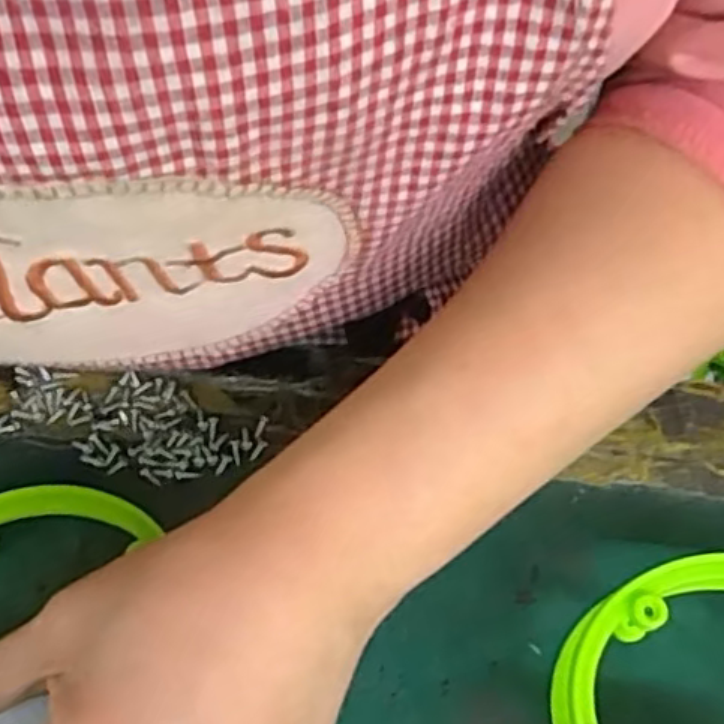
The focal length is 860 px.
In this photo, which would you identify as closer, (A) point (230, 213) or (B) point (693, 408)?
(A) point (230, 213)

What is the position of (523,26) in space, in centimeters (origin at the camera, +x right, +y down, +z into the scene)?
(3.2, -6.4, 17.8)

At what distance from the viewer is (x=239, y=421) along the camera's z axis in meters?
0.31

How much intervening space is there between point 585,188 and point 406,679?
0.16 metres

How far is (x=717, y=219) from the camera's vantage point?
0.22 m

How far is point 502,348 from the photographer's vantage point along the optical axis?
219 mm

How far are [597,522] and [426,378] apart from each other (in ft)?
0.37

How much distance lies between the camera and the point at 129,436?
0.31 meters

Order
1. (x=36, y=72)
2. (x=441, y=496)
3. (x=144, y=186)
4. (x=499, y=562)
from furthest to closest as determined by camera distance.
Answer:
(x=499, y=562)
(x=441, y=496)
(x=144, y=186)
(x=36, y=72)

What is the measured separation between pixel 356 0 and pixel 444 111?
1.59 inches

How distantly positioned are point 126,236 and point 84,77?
49 mm

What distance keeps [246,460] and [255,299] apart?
80 millimetres

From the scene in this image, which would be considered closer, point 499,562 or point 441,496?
point 441,496

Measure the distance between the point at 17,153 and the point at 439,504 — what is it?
120 mm

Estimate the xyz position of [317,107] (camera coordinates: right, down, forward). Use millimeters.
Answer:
(-9, -48, 174)

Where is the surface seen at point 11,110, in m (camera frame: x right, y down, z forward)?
(-0.063, -0.044, 0.161)

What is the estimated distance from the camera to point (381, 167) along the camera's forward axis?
20.2 centimetres

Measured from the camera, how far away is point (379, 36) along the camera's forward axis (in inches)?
6.52

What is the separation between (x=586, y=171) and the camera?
23.6cm

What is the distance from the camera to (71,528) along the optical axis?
29.5 centimetres

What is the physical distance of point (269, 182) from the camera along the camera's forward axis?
190mm

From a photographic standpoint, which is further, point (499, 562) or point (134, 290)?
point (499, 562)

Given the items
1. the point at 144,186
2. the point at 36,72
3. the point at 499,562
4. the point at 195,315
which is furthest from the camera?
the point at 499,562
